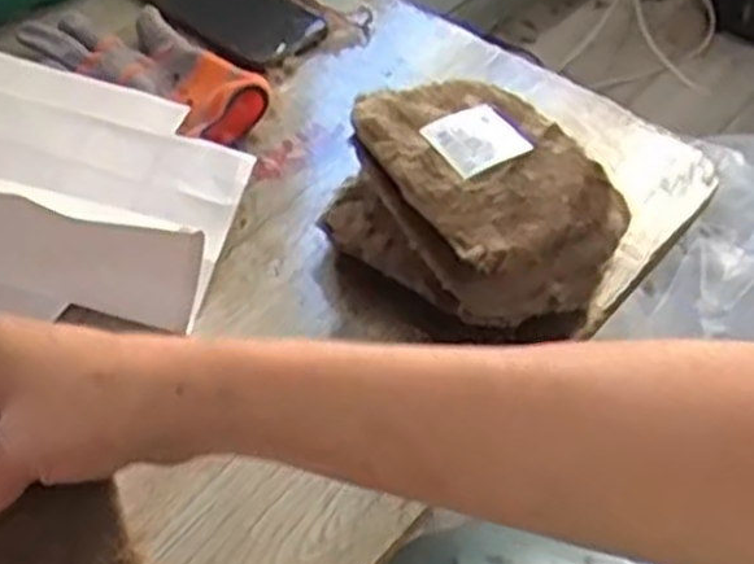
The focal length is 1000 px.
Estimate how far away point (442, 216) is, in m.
0.488
